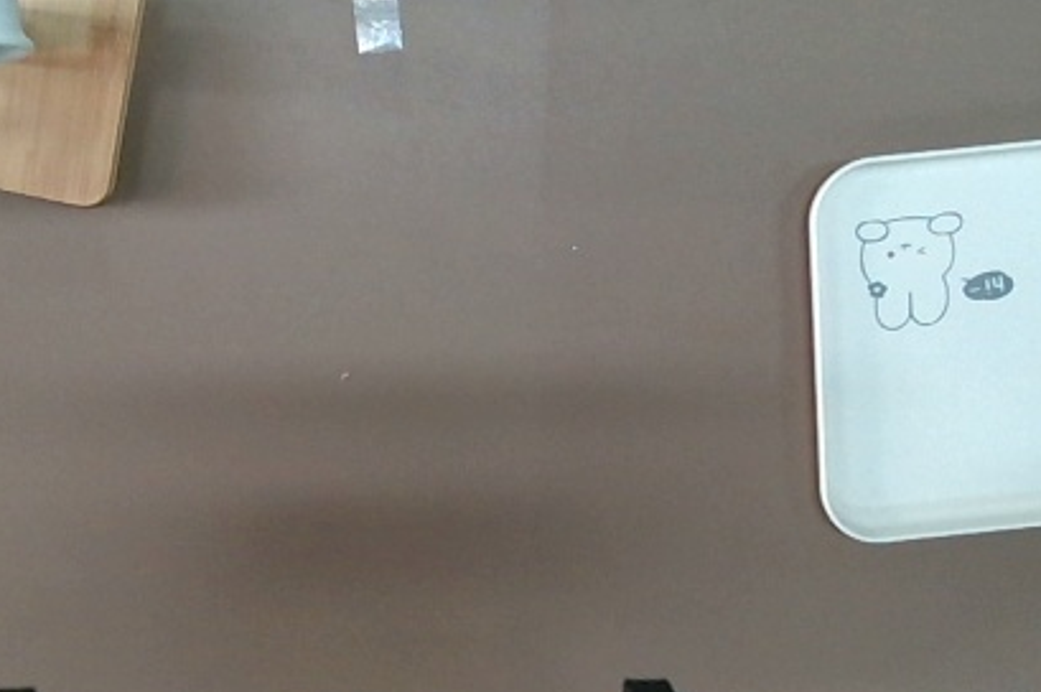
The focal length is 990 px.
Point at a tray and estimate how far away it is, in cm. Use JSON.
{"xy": [1011, 291], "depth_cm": 55.0}
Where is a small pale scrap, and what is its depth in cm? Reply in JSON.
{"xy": [377, 16], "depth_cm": 52.8}
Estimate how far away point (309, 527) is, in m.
0.570
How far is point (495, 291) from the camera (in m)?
0.550
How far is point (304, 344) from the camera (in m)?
0.554
